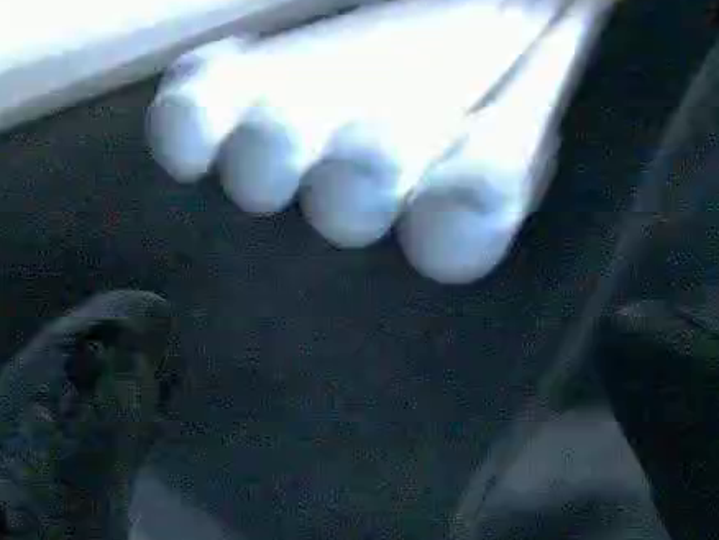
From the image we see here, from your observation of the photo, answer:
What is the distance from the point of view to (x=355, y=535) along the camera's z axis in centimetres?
19.2

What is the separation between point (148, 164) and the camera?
35.4cm

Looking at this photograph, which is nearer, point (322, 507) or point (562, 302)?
point (322, 507)

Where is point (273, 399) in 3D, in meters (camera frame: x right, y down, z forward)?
(-0.031, 0.046, 0.230)

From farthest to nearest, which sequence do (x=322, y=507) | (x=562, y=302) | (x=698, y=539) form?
(x=562, y=302), (x=322, y=507), (x=698, y=539)

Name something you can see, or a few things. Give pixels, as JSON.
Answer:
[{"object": "tabletop", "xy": [59, 2]}]

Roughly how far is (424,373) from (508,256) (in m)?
0.087

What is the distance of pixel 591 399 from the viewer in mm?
232

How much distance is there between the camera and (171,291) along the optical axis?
0.271 m

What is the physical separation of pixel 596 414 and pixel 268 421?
0.372 feet

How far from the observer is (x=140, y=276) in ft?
0.912

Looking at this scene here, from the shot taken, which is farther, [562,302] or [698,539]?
[562,302]

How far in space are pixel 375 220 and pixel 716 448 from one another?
0.230 m

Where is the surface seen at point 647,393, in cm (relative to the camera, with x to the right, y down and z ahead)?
(3.8, 1.6, 8.7)

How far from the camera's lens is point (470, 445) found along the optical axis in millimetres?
216

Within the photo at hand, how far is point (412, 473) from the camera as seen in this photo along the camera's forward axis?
0.679 ft

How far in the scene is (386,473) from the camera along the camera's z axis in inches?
8.15

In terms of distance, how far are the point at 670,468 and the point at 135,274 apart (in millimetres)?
240
